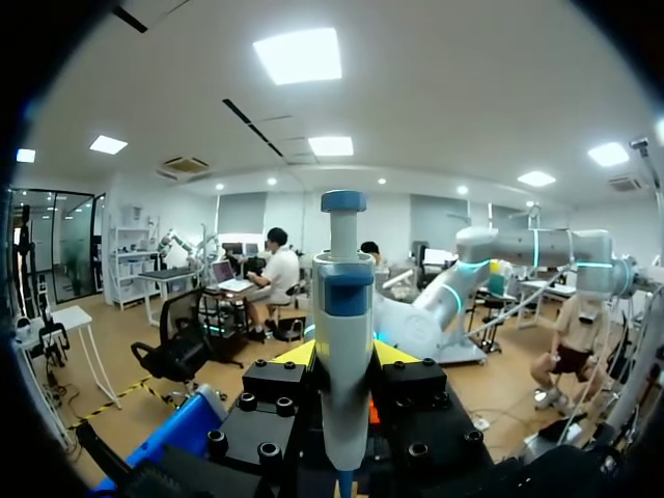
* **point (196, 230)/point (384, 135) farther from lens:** point (196, 230)
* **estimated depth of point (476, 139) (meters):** 2.15
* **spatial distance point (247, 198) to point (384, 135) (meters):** 4.30
